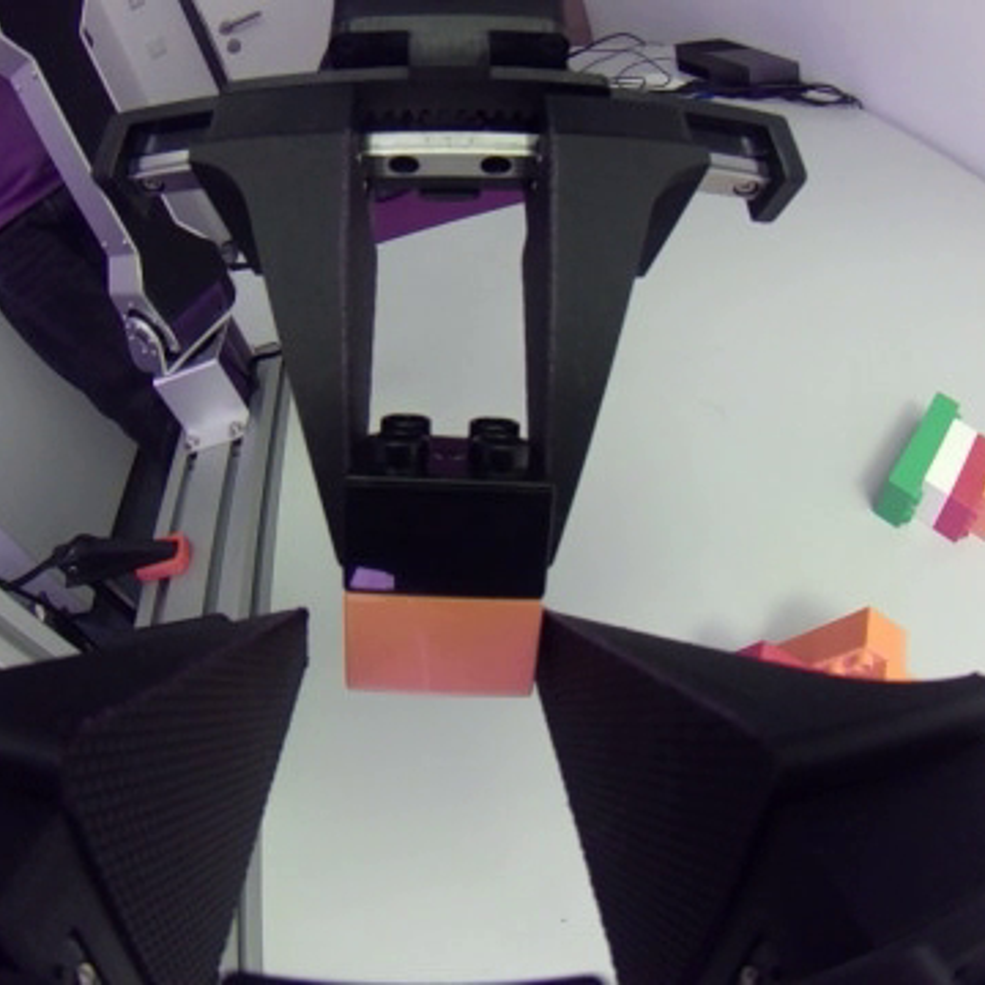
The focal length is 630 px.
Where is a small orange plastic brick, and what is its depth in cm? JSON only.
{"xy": [436, 644], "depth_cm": 9.7}
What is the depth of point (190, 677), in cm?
7.2
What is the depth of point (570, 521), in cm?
36.3
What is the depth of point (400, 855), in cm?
25.7
